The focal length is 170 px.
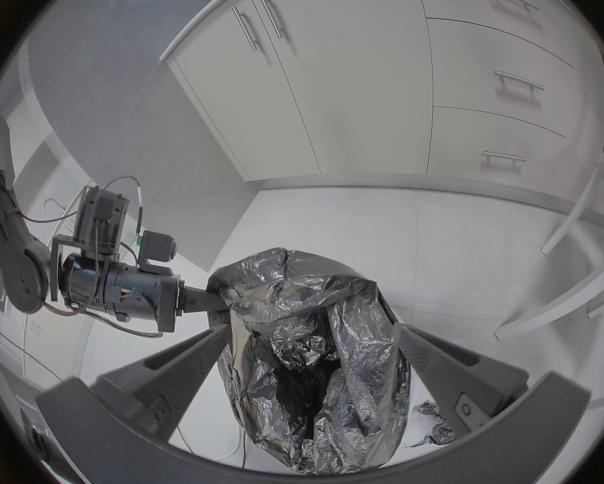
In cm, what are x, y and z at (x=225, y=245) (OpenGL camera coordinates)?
(-36.1, -1.7, -78.2)

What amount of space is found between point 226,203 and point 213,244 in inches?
7.90

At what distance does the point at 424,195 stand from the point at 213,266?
92.6 centimetres

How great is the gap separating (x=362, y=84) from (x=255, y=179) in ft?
2.008

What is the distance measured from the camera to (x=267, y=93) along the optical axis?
0.429 m

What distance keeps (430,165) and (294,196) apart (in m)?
0.575

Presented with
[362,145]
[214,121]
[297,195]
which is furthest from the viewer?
[297,195]

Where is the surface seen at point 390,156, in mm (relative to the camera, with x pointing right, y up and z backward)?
(279, 270, -476)

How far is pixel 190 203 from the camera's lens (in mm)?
608

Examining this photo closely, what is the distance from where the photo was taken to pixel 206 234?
2.267 ft

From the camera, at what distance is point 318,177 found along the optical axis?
737 millimetres

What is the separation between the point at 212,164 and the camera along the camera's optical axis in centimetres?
66.4

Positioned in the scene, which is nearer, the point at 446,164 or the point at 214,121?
the point at 446,164

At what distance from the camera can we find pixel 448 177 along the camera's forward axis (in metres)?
0.475

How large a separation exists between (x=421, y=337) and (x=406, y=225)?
540 millimetres

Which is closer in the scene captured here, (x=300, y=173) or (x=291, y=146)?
(x=291, y=146)

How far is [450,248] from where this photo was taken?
42.0cm

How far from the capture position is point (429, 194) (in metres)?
0.552

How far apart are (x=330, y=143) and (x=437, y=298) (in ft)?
1.843

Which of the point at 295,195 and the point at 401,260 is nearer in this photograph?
the point at 401,260

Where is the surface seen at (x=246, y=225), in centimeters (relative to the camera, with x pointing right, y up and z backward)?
(-26.4, 7.7, -80.7)

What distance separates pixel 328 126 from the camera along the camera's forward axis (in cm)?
47.1

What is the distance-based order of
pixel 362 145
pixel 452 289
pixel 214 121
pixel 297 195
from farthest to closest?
pixel 297 195 → pixel 214 121 → pixel 362 145 → pixel 452 289
